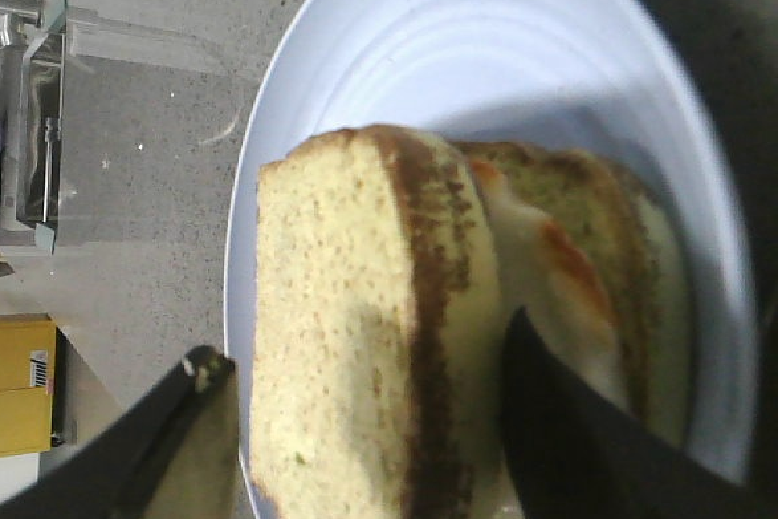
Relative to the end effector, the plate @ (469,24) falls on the right.
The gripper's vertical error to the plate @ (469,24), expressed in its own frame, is two inches up.
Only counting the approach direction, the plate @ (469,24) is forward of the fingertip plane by four inches.
